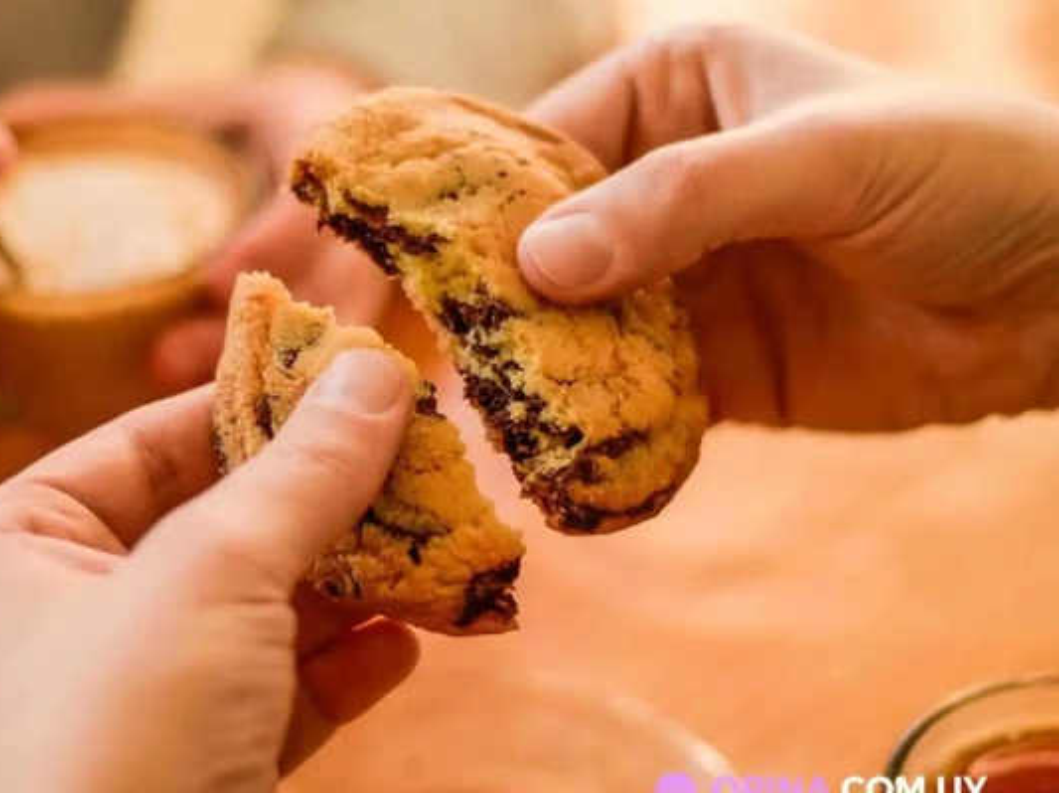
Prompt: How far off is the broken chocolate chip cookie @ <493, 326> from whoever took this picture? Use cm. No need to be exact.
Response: 39 centimeters

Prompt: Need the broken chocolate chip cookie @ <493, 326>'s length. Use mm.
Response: 88 millimeters

